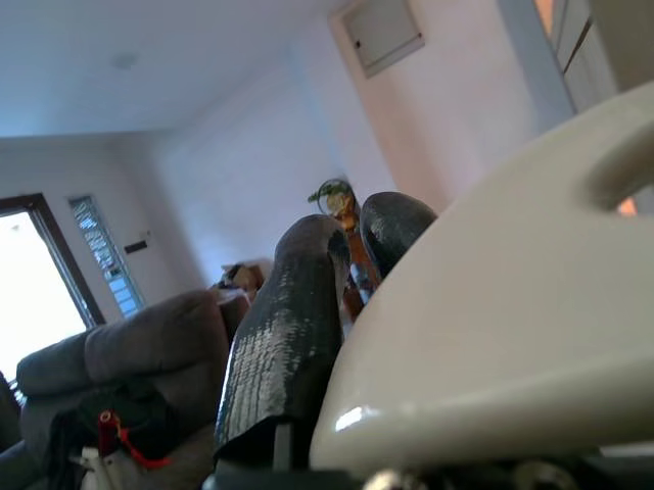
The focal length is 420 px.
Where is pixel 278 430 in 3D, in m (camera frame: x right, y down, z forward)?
(-0.010, 0.040, 0.086)

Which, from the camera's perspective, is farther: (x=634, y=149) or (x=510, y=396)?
(x=634, y=149)

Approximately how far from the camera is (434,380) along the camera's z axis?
6.5 cm

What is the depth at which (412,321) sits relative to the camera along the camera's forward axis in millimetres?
79

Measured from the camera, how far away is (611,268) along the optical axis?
59 millimetres

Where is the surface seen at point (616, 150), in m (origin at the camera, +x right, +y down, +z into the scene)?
(0.057, -0.017, 0.081)

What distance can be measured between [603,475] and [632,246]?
0.033 metres

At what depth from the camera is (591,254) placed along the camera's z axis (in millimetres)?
62

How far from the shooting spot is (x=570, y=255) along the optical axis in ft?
0.212

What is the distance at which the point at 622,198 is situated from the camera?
0.076 m

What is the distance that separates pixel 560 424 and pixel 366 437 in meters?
0.030

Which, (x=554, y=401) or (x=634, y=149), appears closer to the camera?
(x=554, y=401)

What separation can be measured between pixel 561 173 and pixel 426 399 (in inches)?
1.99

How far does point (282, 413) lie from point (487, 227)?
0.057 m

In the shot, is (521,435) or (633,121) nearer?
(521,435)

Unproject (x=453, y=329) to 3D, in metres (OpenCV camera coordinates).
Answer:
(0.021, 0.015, 0.070)

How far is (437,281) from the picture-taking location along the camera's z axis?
0.081 m

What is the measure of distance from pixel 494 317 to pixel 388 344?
0.071 feet

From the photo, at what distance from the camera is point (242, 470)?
95mm

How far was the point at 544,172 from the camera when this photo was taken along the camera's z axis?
8.3cm
